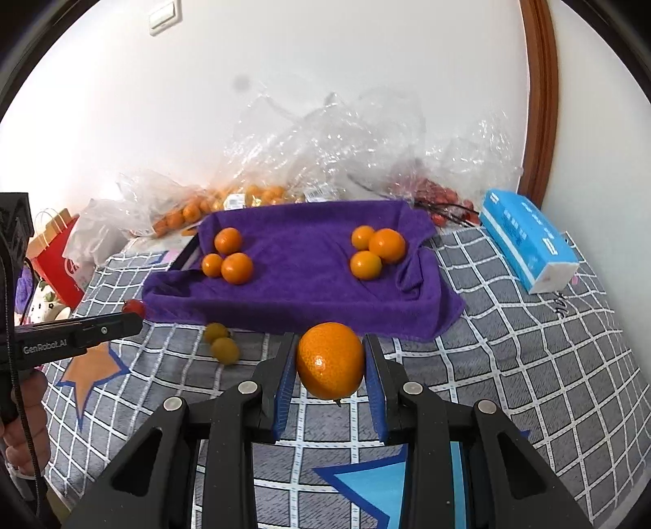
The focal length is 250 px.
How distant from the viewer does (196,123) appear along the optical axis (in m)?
0.411

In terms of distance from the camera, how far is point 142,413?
6.61 inches

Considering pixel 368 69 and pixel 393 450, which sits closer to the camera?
pixel 393 450

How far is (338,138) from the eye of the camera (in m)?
0.340

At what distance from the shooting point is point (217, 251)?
35.3cm

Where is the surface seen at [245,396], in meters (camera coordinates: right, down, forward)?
(-0.027, 0.039, 0.071)

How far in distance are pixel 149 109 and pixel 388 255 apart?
24.13 inches

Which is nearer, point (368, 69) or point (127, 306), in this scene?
point (127, 306)

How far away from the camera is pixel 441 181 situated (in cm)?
39.9

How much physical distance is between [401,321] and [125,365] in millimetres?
315

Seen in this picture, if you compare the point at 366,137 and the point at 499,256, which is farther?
the point at 366,137

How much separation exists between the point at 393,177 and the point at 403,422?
348mm

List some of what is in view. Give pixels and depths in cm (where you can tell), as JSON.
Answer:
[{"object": "red paper bag", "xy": [57, 255]}, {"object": "blue tissue pack", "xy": [529, 240], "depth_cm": 22.2}, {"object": "towel", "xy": [305, 285], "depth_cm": 28.8}]

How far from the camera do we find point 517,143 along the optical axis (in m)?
0.388

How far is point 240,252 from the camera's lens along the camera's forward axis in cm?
35.0

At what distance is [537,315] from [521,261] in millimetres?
72

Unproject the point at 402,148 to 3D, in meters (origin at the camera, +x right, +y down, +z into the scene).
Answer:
(0.101, -0.177, 0.304)

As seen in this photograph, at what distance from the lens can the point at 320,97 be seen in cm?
38.5
